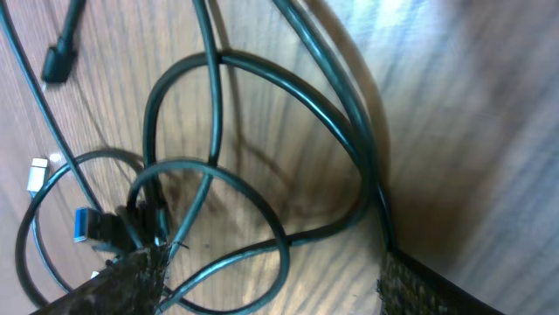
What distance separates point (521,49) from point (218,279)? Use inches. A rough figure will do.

Approximately 7 in

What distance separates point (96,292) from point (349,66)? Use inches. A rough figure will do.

Approximately 3 in

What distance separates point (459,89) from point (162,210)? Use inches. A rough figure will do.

Approximately 6 in

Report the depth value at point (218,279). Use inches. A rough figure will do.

Approximately 7 in

